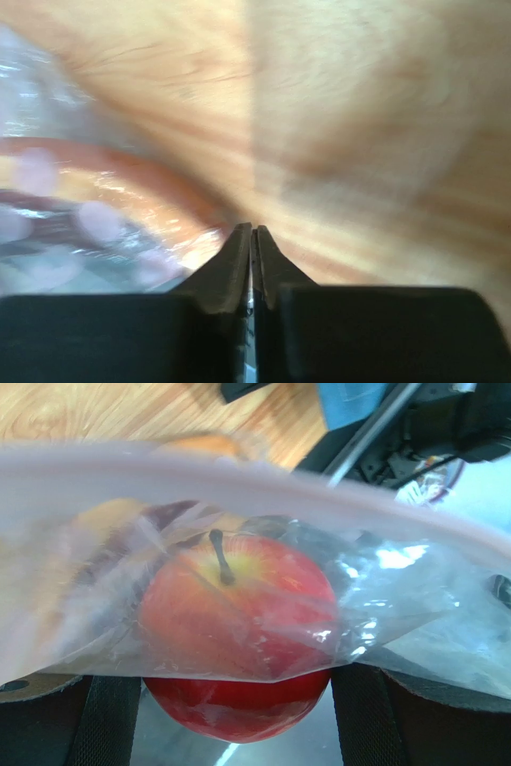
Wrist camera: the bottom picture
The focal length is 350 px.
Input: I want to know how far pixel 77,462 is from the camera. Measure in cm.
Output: 24.8 centimetres
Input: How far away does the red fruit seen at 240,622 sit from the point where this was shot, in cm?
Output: 9.5 centimetres
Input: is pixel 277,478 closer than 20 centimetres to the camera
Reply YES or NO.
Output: NO
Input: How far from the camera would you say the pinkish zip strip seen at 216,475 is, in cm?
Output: 29.9 centimetres
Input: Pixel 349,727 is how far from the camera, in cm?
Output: 11.2 centimetres
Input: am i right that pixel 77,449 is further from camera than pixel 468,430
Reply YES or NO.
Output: NO
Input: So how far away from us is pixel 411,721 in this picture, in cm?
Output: 7.3 centimetres
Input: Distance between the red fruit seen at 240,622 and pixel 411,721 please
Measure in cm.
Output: 4.6 centimetres
